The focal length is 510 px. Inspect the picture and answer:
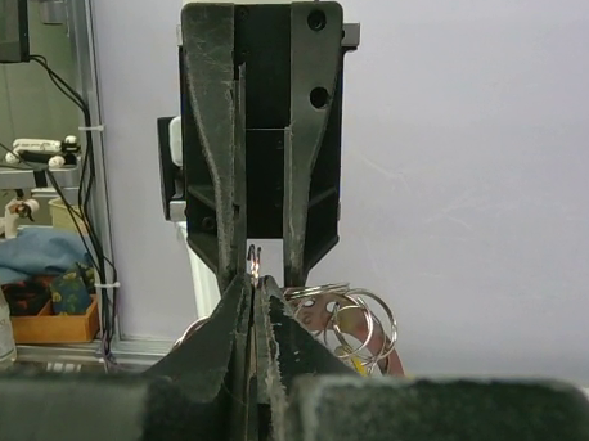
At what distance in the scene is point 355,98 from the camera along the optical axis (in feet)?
2.44

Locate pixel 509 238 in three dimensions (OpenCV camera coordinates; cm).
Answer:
(33.2, 2.8, 80.1)

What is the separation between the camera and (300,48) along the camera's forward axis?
198mm

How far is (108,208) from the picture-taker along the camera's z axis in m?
0.79

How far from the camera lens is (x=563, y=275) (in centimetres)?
81.7

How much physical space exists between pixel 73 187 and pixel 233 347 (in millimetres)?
755

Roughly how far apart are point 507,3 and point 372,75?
0.655 feet

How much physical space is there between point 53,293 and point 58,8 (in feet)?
1.60

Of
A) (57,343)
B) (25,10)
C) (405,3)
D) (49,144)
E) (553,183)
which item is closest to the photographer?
(25,10)

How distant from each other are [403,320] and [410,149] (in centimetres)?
28.4

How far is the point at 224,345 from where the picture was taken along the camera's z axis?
0.09 metres

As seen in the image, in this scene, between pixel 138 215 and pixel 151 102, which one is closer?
pixel 151 102

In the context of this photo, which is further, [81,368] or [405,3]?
[81,368]

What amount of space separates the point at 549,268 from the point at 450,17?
1.358ft

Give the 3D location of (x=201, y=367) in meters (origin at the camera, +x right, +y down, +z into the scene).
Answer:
(-0.015, 0.024, 0.081)

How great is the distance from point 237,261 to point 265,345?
0.07m

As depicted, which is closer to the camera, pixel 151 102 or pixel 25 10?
pixel 25 10

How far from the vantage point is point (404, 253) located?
2.667 ft

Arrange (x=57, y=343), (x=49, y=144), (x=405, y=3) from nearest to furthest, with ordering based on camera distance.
(x=405, y=3), (x=57, y=343), (x=49, y=144)

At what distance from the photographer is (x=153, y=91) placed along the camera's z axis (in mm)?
739

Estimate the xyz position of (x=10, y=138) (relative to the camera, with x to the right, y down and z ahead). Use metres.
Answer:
(-1.332, -0.387, 2.265)

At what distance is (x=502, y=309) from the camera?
837 millimetres

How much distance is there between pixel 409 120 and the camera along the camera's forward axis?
75.1 centimetres
